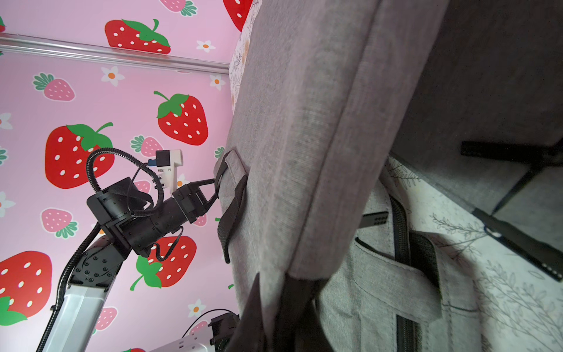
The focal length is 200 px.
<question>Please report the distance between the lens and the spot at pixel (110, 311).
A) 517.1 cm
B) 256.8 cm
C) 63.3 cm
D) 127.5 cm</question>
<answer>C)</answer>
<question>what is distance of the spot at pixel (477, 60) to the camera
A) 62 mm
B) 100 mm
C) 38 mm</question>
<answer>B)</answer>
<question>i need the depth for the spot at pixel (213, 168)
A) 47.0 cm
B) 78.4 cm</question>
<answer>B)</answer>
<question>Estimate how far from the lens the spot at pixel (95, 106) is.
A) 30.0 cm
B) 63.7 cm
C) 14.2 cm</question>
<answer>B)</answer>
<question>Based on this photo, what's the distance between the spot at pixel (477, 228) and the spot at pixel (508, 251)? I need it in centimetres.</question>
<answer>1.7 cm</answer>
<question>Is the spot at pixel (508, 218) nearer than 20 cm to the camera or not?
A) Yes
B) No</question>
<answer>A)</answer>
